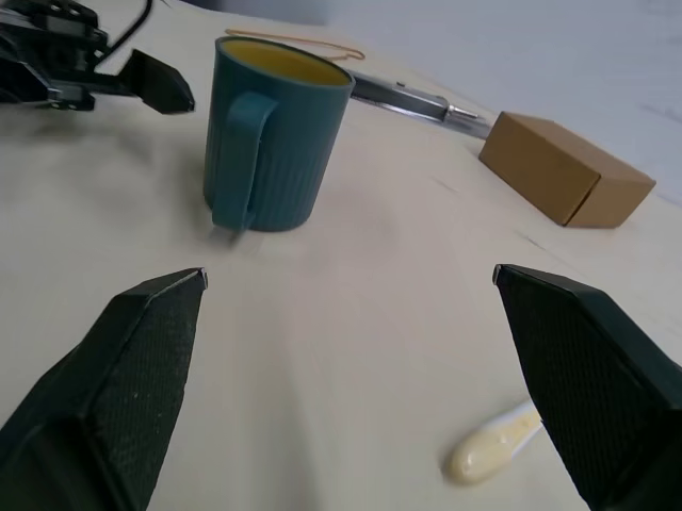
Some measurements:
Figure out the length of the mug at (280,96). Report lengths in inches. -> Roughly 4.3 inches.
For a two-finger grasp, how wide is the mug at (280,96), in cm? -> Roughly 6.7 centimetres.
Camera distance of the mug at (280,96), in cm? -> Roughly 19.7 centimetres.
